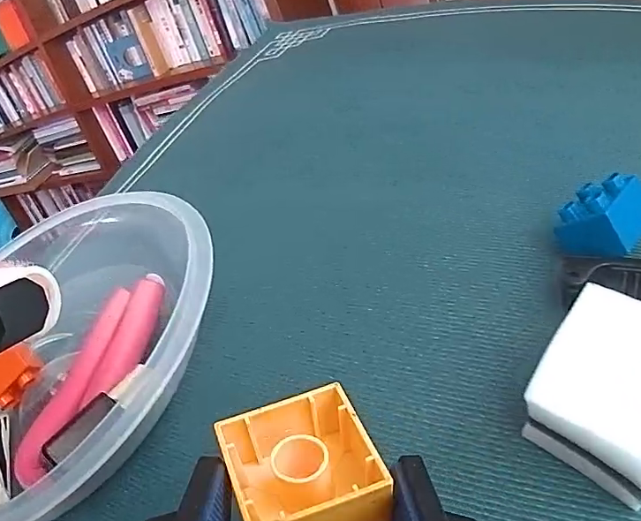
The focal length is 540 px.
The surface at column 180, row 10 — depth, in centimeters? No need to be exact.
approx. 123 cm

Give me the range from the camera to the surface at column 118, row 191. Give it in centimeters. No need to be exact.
approx. 42 cm

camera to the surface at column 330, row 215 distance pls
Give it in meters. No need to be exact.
approx. 0.29 m

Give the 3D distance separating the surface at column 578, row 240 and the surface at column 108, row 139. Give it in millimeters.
approx. 1663 mm

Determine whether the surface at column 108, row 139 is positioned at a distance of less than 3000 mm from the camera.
yep

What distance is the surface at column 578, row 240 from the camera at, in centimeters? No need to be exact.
approx. 19 cm

